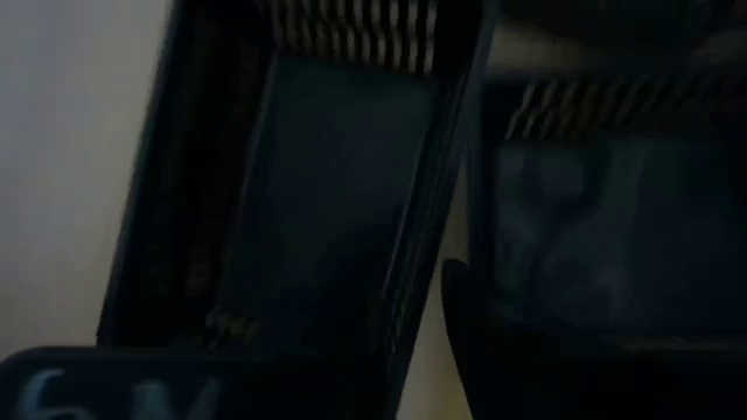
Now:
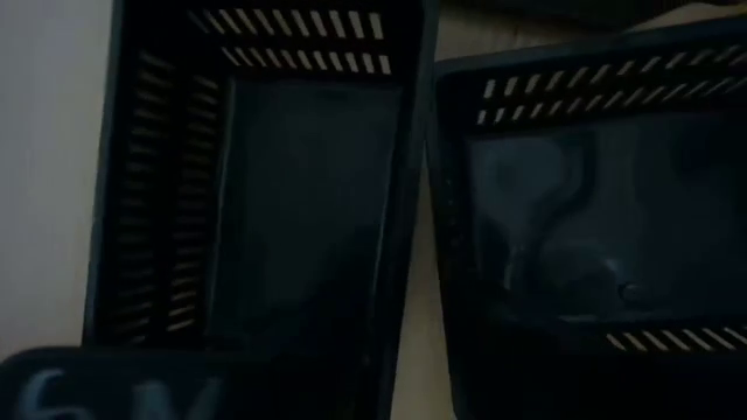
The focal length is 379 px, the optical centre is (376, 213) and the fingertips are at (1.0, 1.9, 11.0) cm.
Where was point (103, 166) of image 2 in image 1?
[146, 134]
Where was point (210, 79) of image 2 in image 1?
[257, 51]
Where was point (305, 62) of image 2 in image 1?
[350, 46]
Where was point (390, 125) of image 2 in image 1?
[424, 123]
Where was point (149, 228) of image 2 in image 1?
[179, 197]
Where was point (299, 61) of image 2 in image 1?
[345, 44]
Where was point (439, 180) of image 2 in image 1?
[475, 187]
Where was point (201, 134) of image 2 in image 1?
[239, 107]
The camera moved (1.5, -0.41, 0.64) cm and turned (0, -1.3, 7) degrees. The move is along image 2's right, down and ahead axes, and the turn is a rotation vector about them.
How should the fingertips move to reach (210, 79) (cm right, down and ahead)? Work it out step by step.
In image 1: (257, 51)
Lens distortion: small
Corrected for the turn = (257, 51) rotated by (0, 1.3, -7) degrees = (248, 67)
Disparity in x = 248 - 210 = 38 px
Pixels from centre = 248 - 376 = -128 px
Depth = (focal length × move right - pixels from centre × move ahead) / disparity = (379 × 1.5 - (-128) × 0.64) / 38 = (568.5 - (-81.92)) / 38 = 650.42 / 38 = 17.1 cm
Right of the camera = (x - centre x) × depth / focal length = (210 - 376) × 17.1 / 379 = -7.5 cm
Down from the camera = (y - centre y) × depth / focal length = (79 - 213) × 17.1 / 379 = -6.0 cm
From the fingertips = (right, down, depth) - fingertips = (-7.5, -6.0, 17.1) - (1.0, 1.9, 11.0) = (-8.5, -7.9, 6.1) cm
Between the fingers? no
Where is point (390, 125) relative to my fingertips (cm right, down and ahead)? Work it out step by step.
In image 1: (424, 123)
Lens distortion: small
Corrected for the turn = (424, 123) rotated by (0, 1.3, -7) degrees = (421, 117)
Disparity in x = 421 - 390 = 31 px
Pixels from centre = 421 - 376 = 45 px
Depth = (focal length × move right - pixels from centre × move ahead) / disparity = (379 × 1.5 - 45 × 0.64) / 31 = (568.5 - 28.8) / 31 = 539.7 / 31 = 17.4 cm
Right of the camera = (x - centre x) × depth / focal length = (390 - 376) × 17.4 / 379 = 0.6 cm
Down from the camera = (y - centre y) × depth / focal length = (125 - 213) × 17.4 / 379 = -4.0 cm
From the fingertips = (right, down, depth) - fingertips = (0.6, -4.0, 17.4) - (1.0, 1.9, 11.0) = (-0.4, -5.9, 6.4) cm
Between the fingers? no
